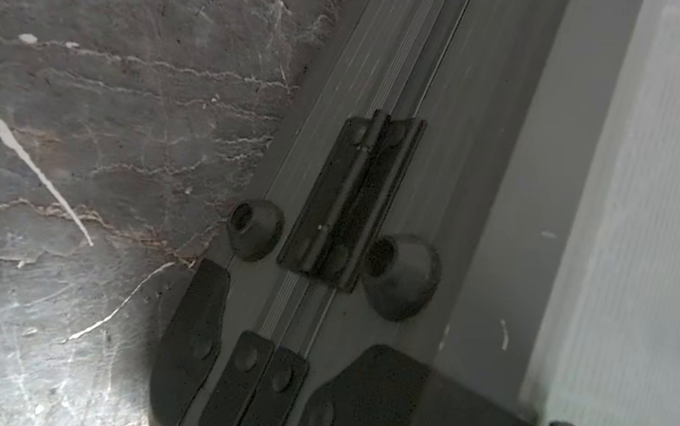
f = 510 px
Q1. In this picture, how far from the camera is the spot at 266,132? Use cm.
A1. Depth: 17.0 cm.

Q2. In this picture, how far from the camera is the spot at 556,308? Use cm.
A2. Depth: 9.7 cm.

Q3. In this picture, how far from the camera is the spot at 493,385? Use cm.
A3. Depth: 9.0 cm.

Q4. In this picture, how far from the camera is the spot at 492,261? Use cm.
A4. Depth: 9.6 cm.

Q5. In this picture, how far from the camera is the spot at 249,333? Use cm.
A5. Depth: 12.1 cm.

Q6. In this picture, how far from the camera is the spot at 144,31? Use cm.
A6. Depth: 13.7 cm.

